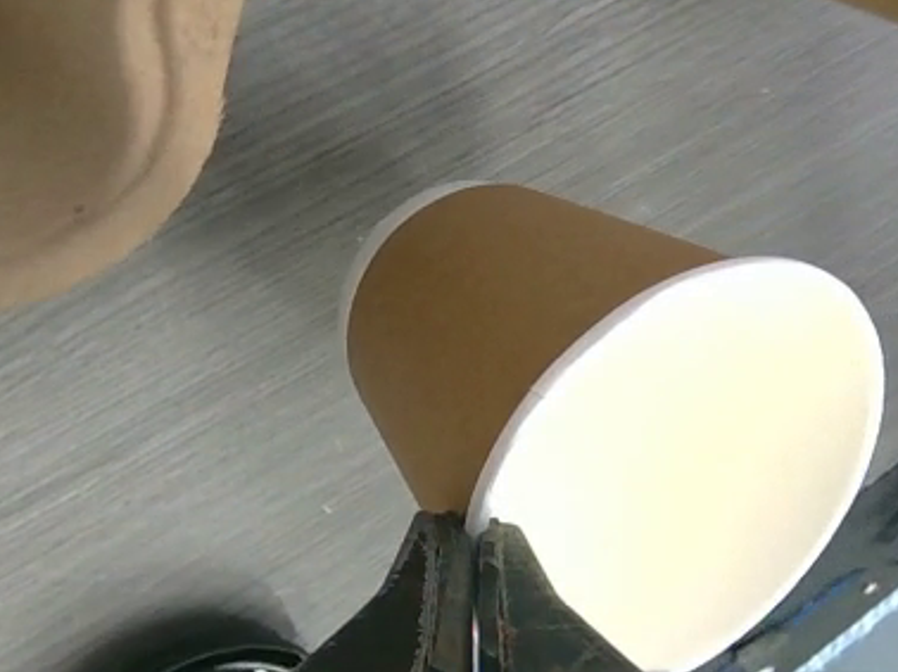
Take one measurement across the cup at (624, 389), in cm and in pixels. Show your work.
True size: about 11.6 cm
Edge pixels: (391, 217), (828, 540)
Size in pixels = sqrt((828 - 391)^2 + (540 - 217)^2) = 543 px
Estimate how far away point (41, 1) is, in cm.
14.2
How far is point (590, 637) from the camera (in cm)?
9.4
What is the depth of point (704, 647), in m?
0.187
